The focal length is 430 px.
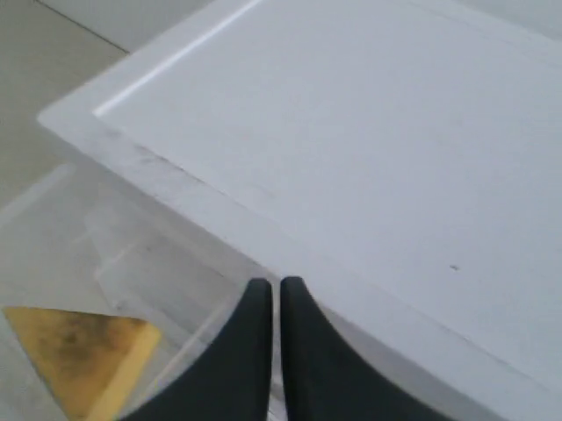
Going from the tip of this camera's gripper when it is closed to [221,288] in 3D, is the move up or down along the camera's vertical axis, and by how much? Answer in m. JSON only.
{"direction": "down", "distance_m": 0.029}

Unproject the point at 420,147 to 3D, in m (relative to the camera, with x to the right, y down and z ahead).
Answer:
(0.073, -0.023, 0.223)

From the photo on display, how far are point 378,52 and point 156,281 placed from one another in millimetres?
222

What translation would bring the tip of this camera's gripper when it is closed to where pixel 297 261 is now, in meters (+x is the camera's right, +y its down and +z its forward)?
(0.008, -0.004, 0.055)

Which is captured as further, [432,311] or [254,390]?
[432,311]

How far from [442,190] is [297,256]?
0.08 m

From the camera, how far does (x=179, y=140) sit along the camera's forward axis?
211 mm

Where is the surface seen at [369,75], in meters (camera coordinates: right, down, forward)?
(0.053, -0.068, 0.253)

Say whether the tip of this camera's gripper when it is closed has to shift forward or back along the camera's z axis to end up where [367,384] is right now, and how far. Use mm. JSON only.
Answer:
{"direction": "back", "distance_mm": 52}

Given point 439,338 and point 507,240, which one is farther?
point 507,240

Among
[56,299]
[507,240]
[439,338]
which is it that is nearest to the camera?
[439,338]

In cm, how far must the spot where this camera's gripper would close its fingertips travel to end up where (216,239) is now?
6.7

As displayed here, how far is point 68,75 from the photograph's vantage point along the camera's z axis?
0.55m

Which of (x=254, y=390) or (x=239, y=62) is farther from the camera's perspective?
(x=239, y=62)

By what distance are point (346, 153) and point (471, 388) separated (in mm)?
114

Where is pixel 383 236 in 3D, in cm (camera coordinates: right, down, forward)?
(4.6, 1.9, 19.1)

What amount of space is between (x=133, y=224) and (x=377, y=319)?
0.18m

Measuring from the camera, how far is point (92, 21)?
23.06 inches

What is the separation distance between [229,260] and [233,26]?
0.16 meters

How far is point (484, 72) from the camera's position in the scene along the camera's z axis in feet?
0.86

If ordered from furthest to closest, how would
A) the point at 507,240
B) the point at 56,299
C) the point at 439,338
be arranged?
the point at 56,299, the point at 507,240, the point at 439,338

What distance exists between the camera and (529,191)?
0.21 m

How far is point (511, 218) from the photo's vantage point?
0.20 m

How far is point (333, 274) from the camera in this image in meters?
0.17

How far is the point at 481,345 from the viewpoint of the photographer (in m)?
0.17

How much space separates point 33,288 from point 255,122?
295mm

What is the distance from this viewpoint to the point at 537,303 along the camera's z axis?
181mm
